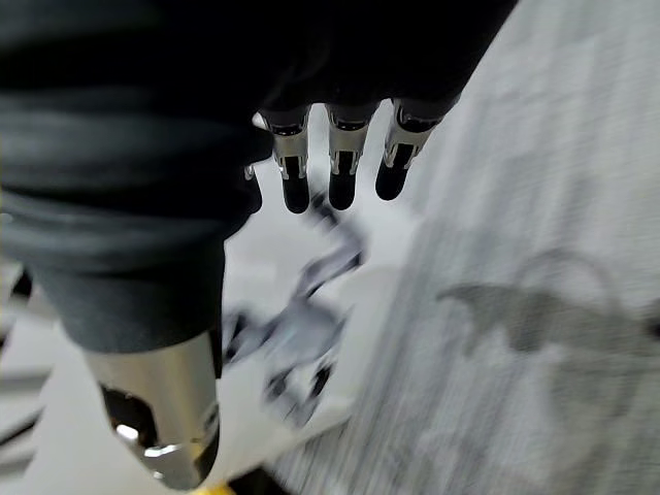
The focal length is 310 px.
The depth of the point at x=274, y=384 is 419 mm.
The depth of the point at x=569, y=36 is 481 mm.
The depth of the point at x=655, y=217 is 399 mm.
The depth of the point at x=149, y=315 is 53 mm.
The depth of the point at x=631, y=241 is 412 mm.
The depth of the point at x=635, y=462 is 379 mm.
